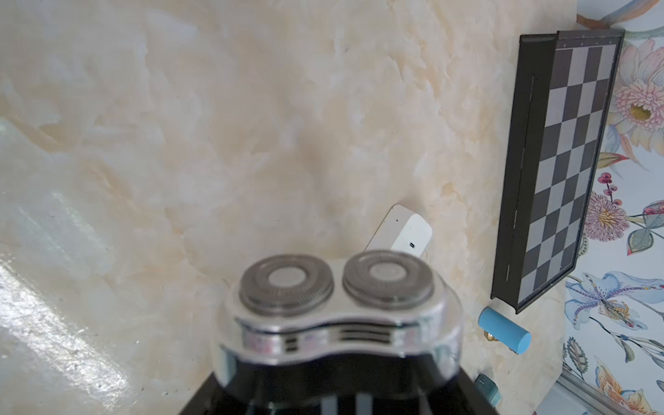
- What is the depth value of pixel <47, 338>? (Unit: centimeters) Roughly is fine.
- approx. 18 centimeters
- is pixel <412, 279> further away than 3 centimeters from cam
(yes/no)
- yes
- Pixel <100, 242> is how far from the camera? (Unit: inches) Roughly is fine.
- approx. 7 inches
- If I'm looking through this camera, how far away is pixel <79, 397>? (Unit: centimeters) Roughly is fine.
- approx. 20 centimeters
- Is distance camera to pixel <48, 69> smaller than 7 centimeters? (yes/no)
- no
